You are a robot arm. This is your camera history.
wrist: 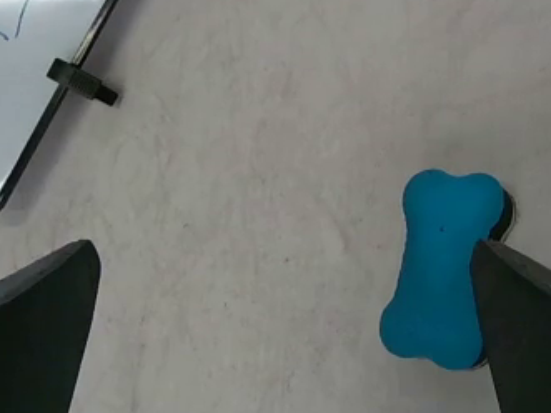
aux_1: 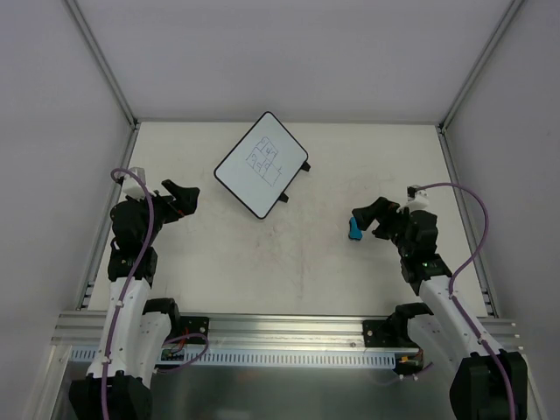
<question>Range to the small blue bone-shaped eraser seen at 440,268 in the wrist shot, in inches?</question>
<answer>Approximately 9 inches</answer>
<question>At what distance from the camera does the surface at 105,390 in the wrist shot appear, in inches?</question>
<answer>Approximately 14 inches</answer>
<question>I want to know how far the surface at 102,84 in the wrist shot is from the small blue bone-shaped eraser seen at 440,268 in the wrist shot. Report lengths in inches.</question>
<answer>Approximately 9 inches</answer>
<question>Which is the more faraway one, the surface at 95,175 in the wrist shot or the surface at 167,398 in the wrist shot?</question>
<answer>The surface at 95,175 in the wrist shot</answer>
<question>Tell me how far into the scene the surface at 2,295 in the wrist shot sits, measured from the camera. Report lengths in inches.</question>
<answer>Approximately 4 inches</answer>
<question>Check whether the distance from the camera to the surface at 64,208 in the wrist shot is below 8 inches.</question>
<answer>No</answer>
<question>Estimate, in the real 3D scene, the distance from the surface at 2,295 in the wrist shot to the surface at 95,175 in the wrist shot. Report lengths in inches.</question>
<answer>Approximately 11 inches</answer>
